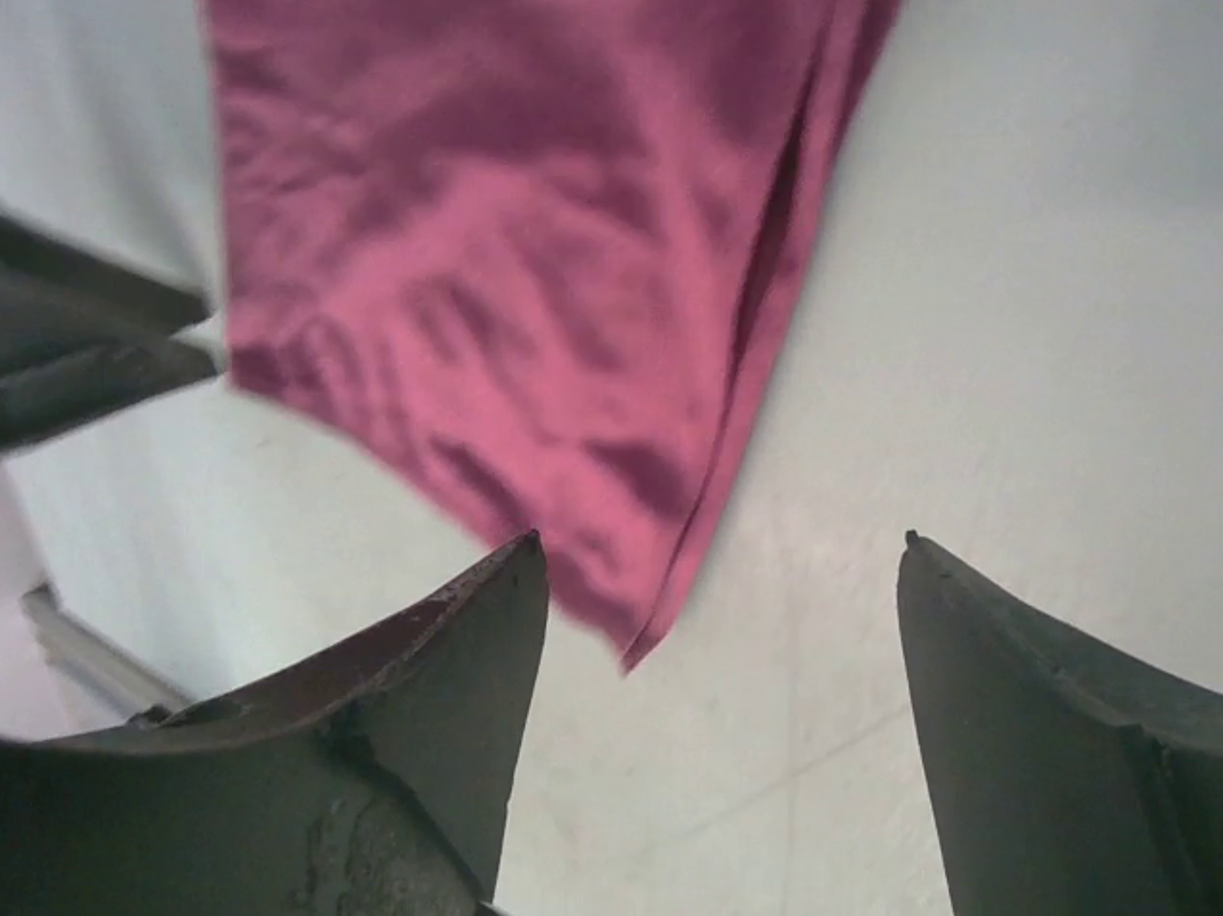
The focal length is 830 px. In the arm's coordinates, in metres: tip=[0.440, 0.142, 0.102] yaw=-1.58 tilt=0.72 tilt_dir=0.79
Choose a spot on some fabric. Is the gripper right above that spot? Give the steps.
Fabric: pixel (528, 169)
Spot straight below the gripper: (900, 406)
Error right in the picture ≈ -0.122 m
Error up in the picture ≈ 0.054 m
Picture right, in the arm's axes = (cos(yaw), sin(yaw)) = (cos(-1.58), sin(-1.58)) = (-0.009, -1.000)
Picture up, in the arm's axes = (-sin(yaw), cos(yaw)) = (1.000, -0.009)
Move = error right * picture right + error up * picture up = -0.122 * (-0.009, -1.000) + 0.054 * (1.000, -0.009) = (0.055, 0.122) m
Target = tip + move = (0.440, 0.142) + (0.055, 0.122) = (0.495, 0.264) m
Length of the move = sqrt(0.055^2 + 0.122^2) = 0.134 m
Lined up (within 0.02 m)? 0.134 >= 0.02, so no
